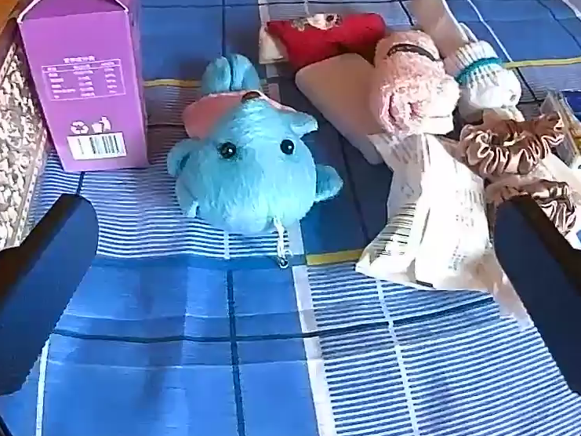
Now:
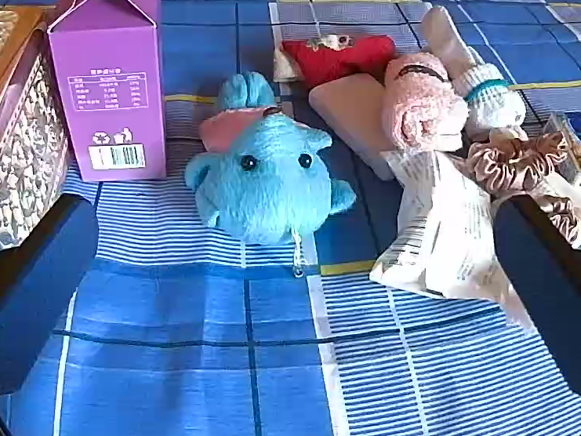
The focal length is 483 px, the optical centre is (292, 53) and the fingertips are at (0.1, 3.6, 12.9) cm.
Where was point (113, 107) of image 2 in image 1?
[89, 95]
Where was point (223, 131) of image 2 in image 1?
[205, 116]
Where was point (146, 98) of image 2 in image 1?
[122, 85]
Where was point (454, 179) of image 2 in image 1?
[445, 164]
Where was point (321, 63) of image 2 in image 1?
[308, 44]
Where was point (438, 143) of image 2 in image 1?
[428, 126]
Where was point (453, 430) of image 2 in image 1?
[444, 427]
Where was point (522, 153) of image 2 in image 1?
[517, 135]
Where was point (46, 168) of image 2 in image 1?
[23, 160]
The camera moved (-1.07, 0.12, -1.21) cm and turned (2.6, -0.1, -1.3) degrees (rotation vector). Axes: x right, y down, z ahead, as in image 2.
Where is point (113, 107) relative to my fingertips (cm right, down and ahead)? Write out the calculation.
In image 1: (89, 95)
Lens distortion: too large to triangulate
Estimated depth ≈ 26.2 cm
Right of the camera ≈ -10.3 cm
Down from the camera ≈ 3.0 cm
Offset = (right, down, depth) − fingertips = (-10.3, 3.0, 26.2) − (0.1, 3.6, 12.9) = (-10.4, -0.6, 13.3) cm
Would closing now pinch that exact spot? no
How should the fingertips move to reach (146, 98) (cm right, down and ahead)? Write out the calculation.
In image 1: (122, 85)
Lens distortion: too large to triangulate
Estimated depth ≈ 26.5 cm
Right of the camera ≈ -8.3 cm
Down from the camera ≈ 2.5 cm
Offset = (right, down, depth) − fingertips = (-8.3, 2.5, 26.5) − (0.1, 3.6, 12.9) = (-8.4, -1.1, 13.6) cm
Would closing now pinch that exact spot? no
